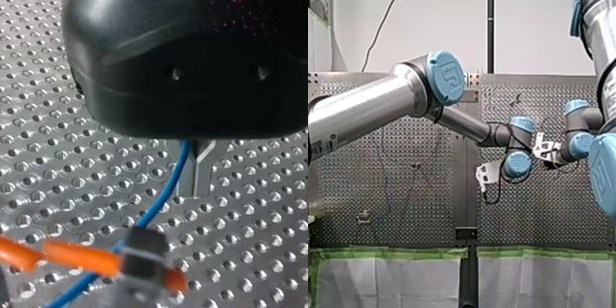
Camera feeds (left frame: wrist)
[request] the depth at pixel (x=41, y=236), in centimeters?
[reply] Depth: 23.6 centimeters.
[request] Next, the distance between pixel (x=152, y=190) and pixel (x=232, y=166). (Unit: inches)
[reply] I get 2.9 inches.
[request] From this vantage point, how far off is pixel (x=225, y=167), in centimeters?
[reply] That's 31.4 centimeters.
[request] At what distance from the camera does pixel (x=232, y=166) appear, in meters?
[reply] The depth is 0.309 meters.
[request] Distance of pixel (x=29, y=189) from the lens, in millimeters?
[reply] About 259 millimeters from the camera.
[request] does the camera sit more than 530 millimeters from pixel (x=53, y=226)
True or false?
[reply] false
